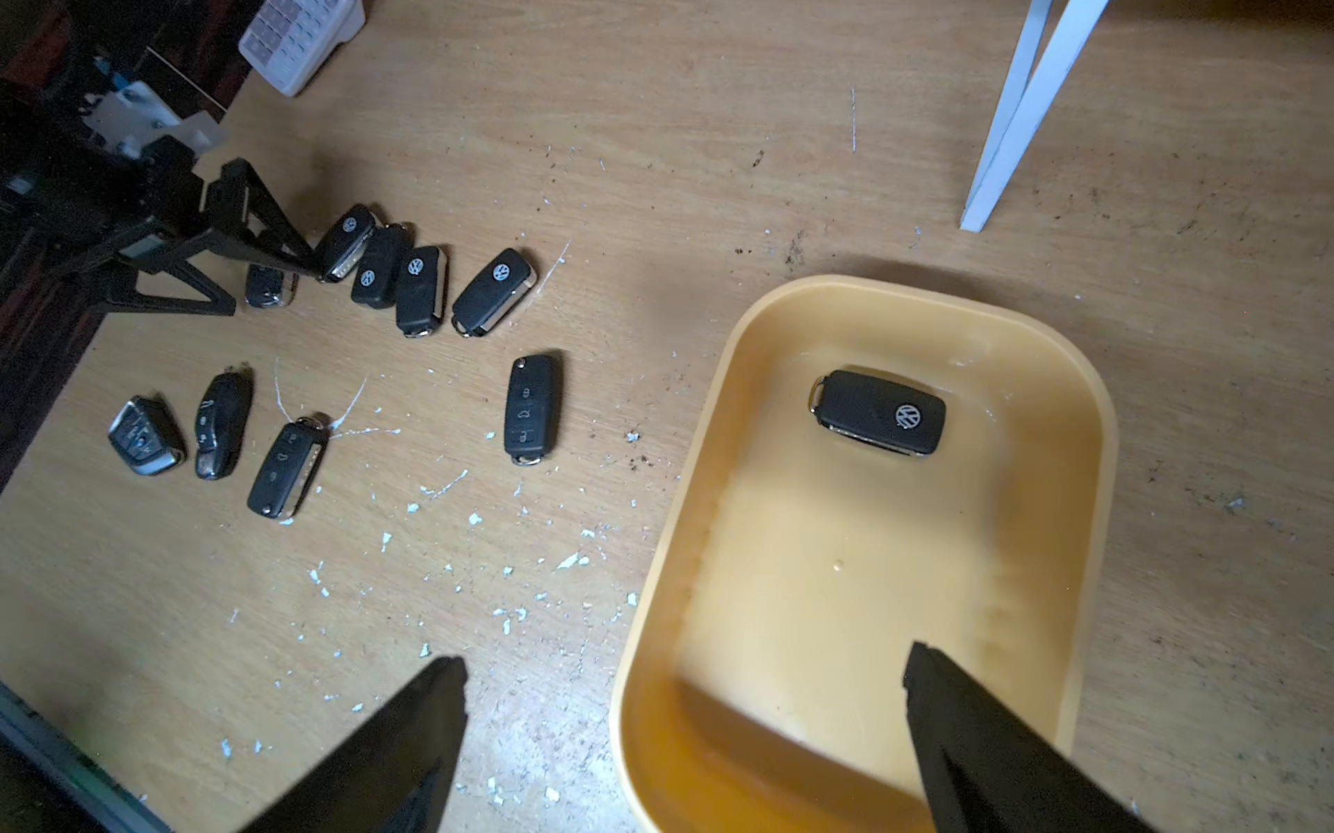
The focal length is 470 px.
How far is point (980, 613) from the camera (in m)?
0.237
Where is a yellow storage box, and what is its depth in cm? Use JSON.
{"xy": [1102, 460], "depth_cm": 19.1}
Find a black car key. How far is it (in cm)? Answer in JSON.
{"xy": [882, 411], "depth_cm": 25.3}
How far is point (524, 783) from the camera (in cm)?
26.2
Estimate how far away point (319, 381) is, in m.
0.373
